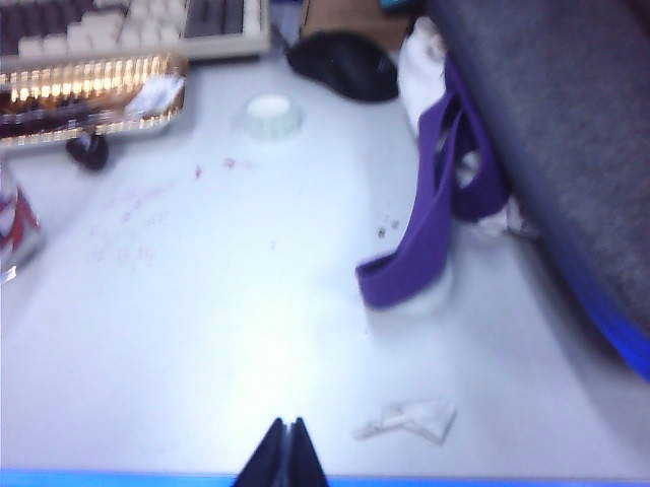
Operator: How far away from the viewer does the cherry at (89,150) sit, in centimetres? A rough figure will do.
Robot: 34 cm
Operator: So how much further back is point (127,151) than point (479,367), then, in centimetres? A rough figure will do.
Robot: 15 cm
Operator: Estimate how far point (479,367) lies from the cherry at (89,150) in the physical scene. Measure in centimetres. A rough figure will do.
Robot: 31 cm
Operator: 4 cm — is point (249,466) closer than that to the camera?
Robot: no
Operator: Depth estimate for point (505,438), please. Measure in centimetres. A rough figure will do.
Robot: 20 cm
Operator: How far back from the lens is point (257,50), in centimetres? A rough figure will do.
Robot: 47 cm
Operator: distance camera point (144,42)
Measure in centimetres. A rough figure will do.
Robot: 46 cm
